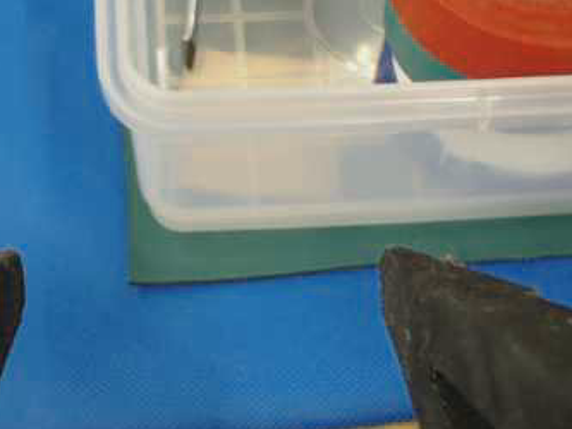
The box wall located at (358, 146) sits 29 cm from the camera.
Point (196, 143) sits 27 cm from the camera.
Point (301, 359) sits 31 cm from the camera.
Point (389, 230) sits 33 cm from the camera.
Point (164, 318) sits 31 cm from the camera.
Point (109, 309) sits 32 cm from the camera.
The estimated depth of point (234, 24) from the camera is 37 cm.
